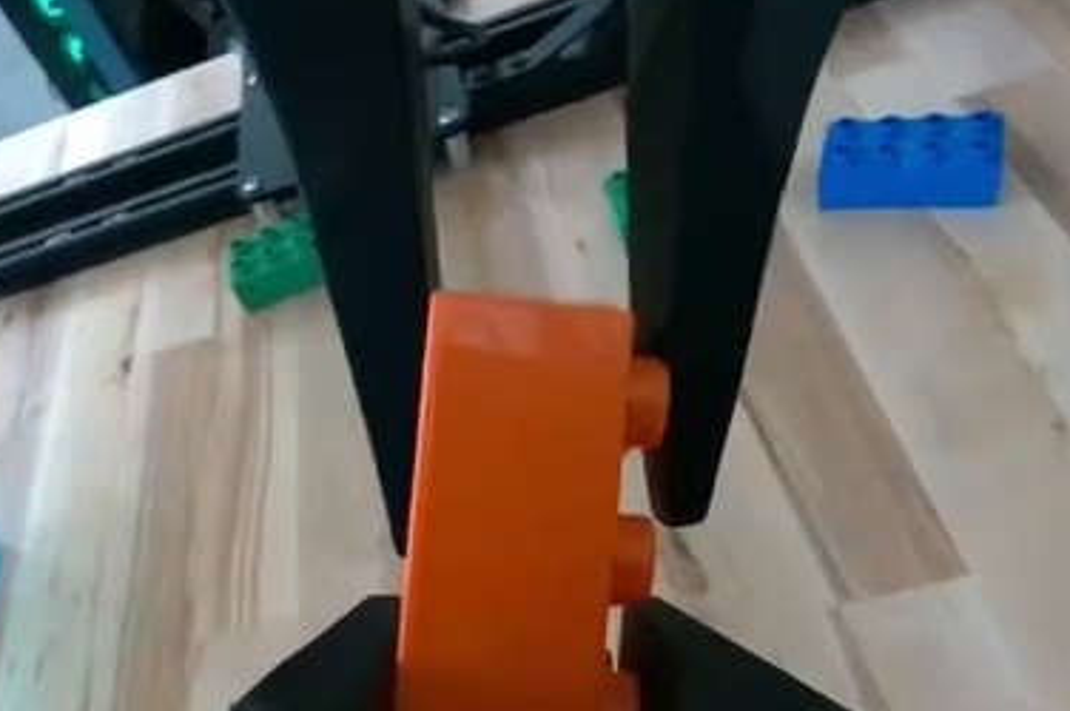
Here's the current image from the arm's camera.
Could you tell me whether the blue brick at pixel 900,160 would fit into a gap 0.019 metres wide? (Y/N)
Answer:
N
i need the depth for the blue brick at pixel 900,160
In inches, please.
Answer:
approximately 13.7 inches
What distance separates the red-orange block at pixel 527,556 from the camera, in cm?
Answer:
approximately 9.0 centimetres
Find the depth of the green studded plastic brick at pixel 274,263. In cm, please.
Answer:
approximately 43.6 centimetres
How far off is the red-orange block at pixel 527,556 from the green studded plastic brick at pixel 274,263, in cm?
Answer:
approximately 37.4 centimetres
